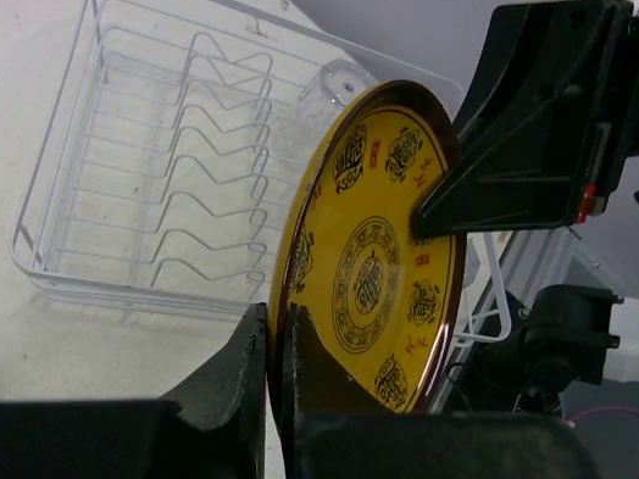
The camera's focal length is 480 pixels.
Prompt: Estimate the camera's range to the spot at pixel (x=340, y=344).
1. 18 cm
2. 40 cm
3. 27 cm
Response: 1

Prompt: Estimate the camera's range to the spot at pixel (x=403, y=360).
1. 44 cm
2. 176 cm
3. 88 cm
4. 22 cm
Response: 4

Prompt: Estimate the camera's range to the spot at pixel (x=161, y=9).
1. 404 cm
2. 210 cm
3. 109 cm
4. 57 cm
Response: 4

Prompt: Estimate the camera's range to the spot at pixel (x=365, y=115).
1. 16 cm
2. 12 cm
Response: 1

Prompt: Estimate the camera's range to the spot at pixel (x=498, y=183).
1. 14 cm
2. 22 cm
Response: 2

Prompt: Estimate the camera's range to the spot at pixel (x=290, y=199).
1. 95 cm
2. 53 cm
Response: 2

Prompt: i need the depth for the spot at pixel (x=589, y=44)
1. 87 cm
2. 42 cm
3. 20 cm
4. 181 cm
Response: 3

